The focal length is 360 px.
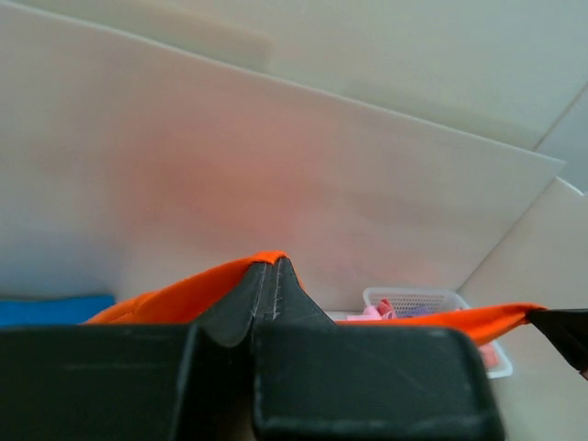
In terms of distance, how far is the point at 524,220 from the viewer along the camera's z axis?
0.915 m

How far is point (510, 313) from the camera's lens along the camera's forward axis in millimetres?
452

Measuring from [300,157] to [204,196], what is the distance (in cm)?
19.1

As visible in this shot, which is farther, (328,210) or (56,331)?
(328,210)

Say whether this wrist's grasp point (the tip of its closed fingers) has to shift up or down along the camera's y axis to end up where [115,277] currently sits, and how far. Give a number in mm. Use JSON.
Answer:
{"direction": "down", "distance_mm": 93}

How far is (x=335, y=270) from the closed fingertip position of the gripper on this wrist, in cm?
75.2

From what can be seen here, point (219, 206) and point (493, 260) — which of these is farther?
point (493, 260)

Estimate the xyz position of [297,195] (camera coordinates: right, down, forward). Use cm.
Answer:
(2.0, -5.7, 71.2)

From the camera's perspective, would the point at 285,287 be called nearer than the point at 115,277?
Yes

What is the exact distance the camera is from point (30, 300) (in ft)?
2.364

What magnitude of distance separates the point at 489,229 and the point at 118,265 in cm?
88.3

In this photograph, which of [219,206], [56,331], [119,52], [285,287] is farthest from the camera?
[219,206]

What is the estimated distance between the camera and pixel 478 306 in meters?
1.015

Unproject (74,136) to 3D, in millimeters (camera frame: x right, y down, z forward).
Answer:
(-325, -134, 547)

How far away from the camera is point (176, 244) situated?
0.725 metres

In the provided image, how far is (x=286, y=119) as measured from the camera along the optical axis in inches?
23.92

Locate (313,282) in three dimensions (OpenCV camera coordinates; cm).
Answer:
(6.6, 14.5, 89.5)

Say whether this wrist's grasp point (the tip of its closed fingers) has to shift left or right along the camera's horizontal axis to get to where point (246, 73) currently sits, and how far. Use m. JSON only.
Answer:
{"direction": "left", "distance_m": 0.056}

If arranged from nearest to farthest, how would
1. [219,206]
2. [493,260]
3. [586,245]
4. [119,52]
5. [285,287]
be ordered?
[285,287]
[119,52]
[219,206]
[586,245]
[493,260]

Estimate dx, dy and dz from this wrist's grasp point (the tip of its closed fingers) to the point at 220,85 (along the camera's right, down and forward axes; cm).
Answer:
(-9.6, -22.8, 40.0)

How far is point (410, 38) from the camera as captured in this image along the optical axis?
0.607 m

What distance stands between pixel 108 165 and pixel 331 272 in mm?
543

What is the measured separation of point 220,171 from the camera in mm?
640

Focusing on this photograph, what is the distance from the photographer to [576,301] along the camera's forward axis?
0.792m

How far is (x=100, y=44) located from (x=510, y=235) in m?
1.000

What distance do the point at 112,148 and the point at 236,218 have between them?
25.3 cm

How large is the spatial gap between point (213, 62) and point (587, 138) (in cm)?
87.6
